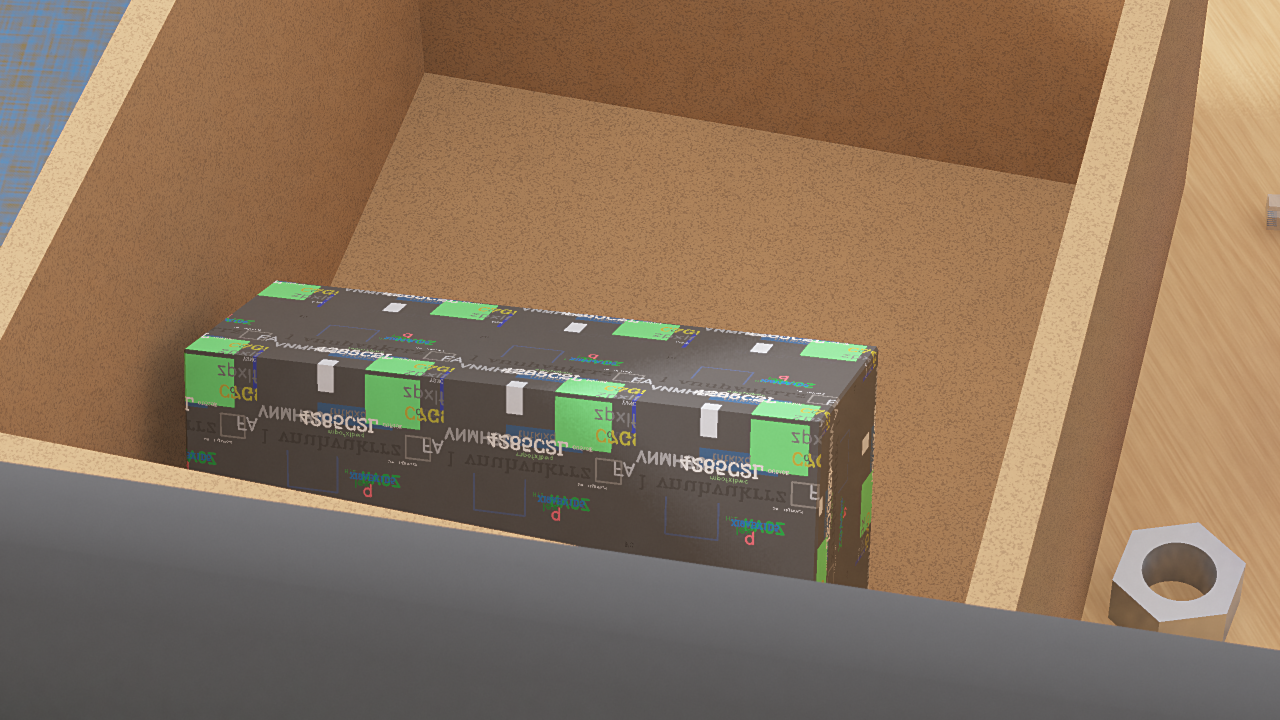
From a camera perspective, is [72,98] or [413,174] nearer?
[413,174]

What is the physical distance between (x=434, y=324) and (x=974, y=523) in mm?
208

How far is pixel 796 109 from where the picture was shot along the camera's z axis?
4.423 feet

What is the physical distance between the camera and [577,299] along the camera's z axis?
1.306 metres

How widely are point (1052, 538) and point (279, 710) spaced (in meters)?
0.480

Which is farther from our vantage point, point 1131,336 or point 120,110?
point 1131,336

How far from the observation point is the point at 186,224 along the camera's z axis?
3.749ft

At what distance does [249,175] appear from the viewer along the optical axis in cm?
119.7

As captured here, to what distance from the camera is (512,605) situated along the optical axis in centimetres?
56.7

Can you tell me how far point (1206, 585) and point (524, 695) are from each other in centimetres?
67.9

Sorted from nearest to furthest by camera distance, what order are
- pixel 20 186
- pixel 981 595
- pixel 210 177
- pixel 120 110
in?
pixel 981 595 < pixel 120 110 < pixel 210 177 < pixel 20 186

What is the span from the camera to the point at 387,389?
1103 millimetres

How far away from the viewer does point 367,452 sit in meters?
1.111

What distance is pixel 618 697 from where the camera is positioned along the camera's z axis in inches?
22.14

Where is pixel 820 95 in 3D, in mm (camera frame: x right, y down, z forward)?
(66, -97, 1340)

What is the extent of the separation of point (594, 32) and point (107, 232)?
317mm

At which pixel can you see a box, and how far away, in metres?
(548, 425), 1.091 metres

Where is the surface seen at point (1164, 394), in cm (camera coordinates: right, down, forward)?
(18.2, 1.2, 127.4)
